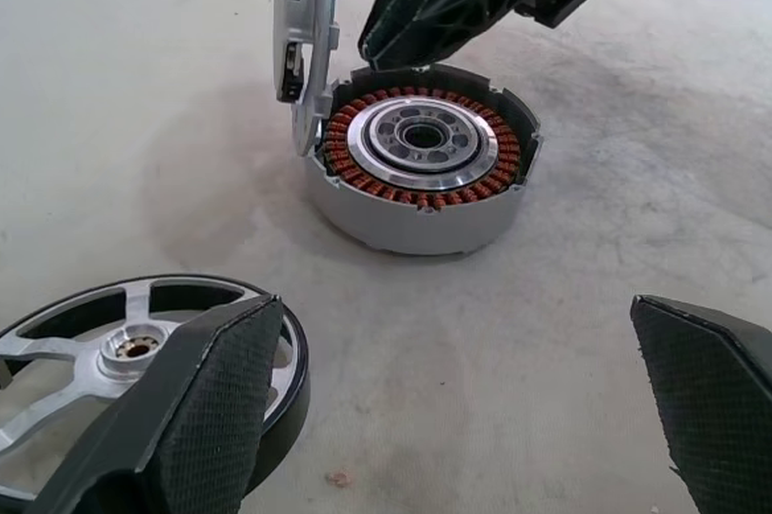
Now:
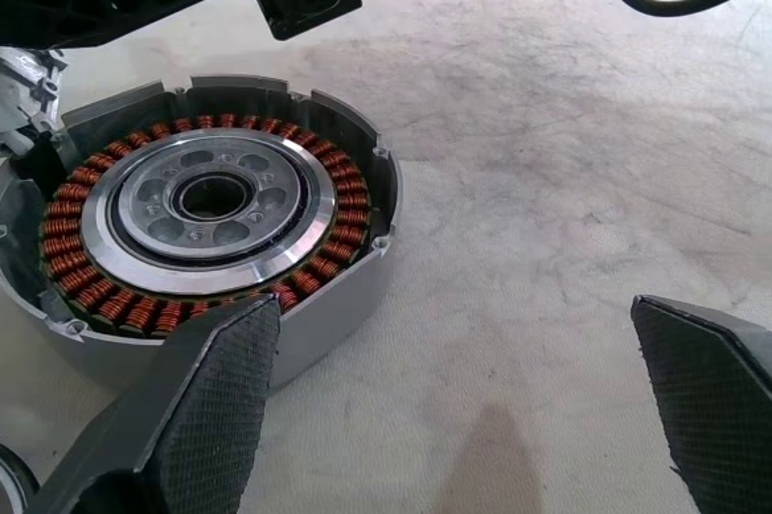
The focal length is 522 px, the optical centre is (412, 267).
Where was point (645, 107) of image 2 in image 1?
[708, 125]
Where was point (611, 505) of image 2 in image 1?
[636, 392]
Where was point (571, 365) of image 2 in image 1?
[619, 304]
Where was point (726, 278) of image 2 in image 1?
[751, 261]
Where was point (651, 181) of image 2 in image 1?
[702, 184]
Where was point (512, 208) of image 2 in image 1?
[586, 193]
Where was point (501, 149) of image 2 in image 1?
[582, 149]
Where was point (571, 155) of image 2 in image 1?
[639, 158]
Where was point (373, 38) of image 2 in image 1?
[486, 54]
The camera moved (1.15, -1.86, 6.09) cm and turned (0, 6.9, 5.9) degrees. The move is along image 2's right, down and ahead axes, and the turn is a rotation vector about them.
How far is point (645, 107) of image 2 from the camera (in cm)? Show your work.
Match in image 1: (708, 125)
Lens distortion: small
With the camera's turn undone = (708, 125) rotated by (0, -6.9, -5.9) degrees = (615, 108)
Disparity in x = 615 - 645 = -30 px
Pixels from centre = 615 - 412 = 203 px
Depth = (focal length * move right - pixels from centre * move ahead) / disparity = (522 * 1.15 - 203 * 6.09) / (-30) = (600.3 - 1236.27) / (-30) = -635.97 / (-30) = 21.2 cm
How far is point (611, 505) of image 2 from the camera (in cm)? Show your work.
Match in image 1: (636, 392)
Lens distortion: small
With the camera's turn undone = (636, 392) rotated by (0, -6.9, -5.9) degrees = (576, 367)
Disparity in y = 367 - 505 = -138 px
Pixels from centre = 367 - 267 = 100 px
Depth = (focal length * move down - pixels from centre * move ahead) / disparity = (522 * (-1.86) - 100 * 6.09) / (-138) = (-970.92 - 609) / (-138) = -1579.92 / (-138) = 11.4 cm
